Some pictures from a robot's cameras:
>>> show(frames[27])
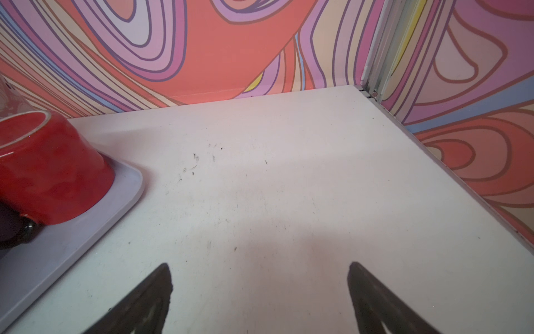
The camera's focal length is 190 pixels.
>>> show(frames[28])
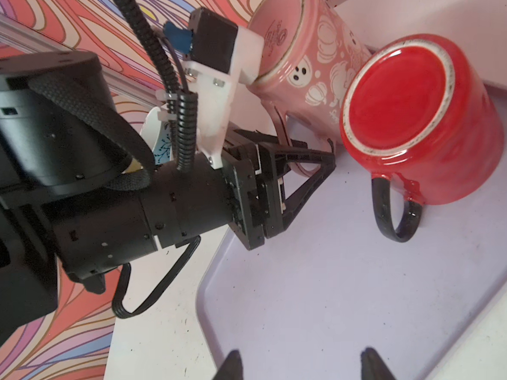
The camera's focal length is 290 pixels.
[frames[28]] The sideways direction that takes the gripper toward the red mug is right.
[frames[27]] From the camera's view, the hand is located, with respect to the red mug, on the right.
